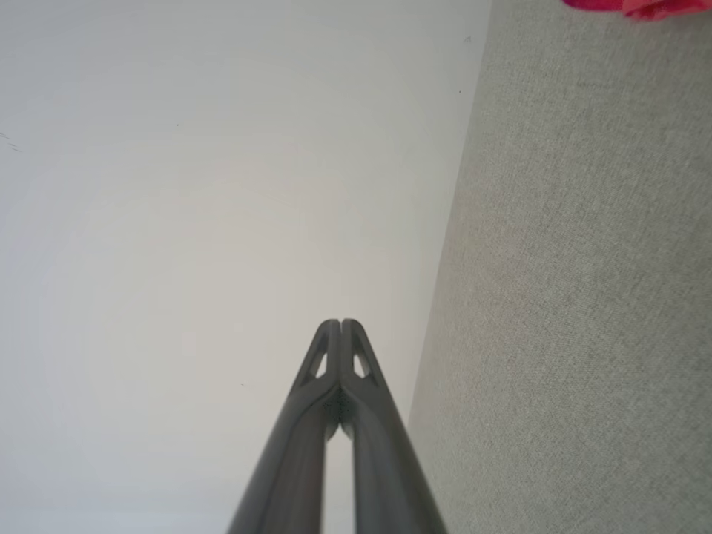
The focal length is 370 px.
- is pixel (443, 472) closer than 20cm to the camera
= no
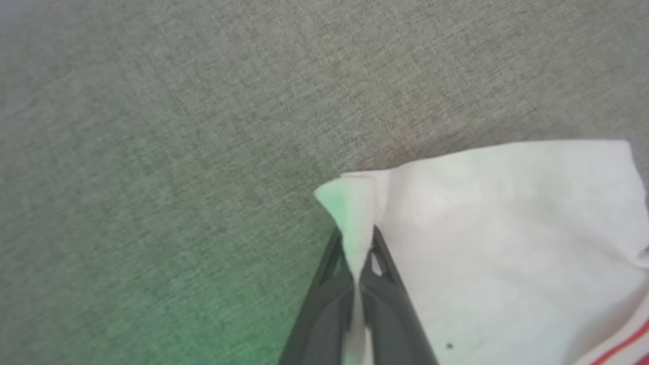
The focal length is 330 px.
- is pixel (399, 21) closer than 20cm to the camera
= yes
